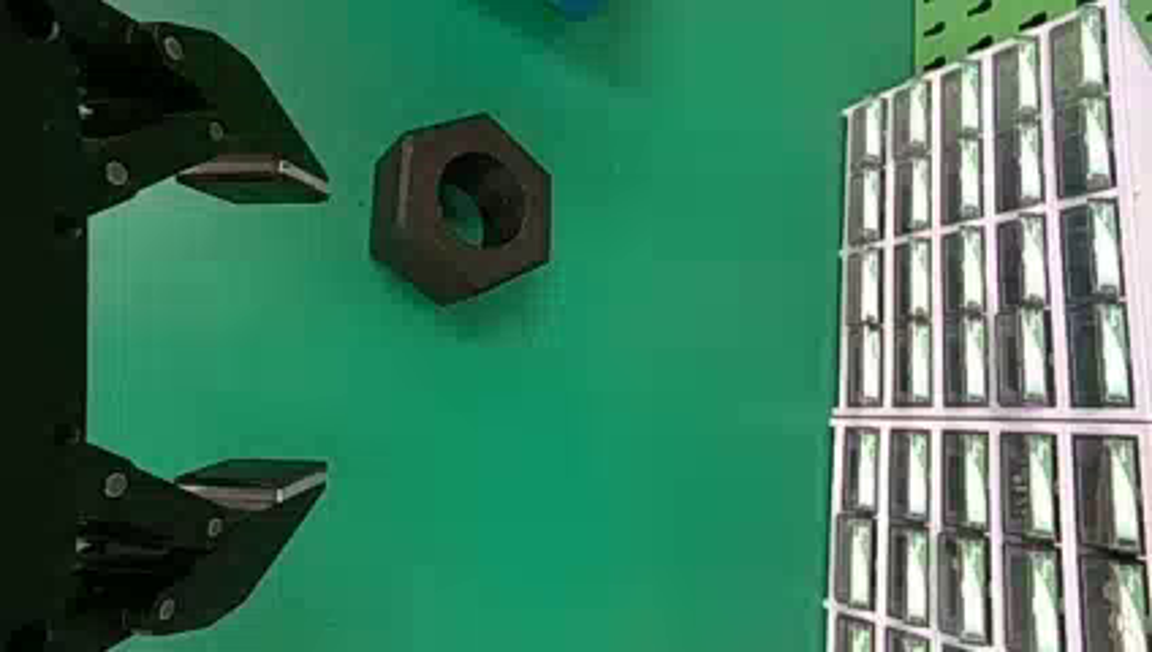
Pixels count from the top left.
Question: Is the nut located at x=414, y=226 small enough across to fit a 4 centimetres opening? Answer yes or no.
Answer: No

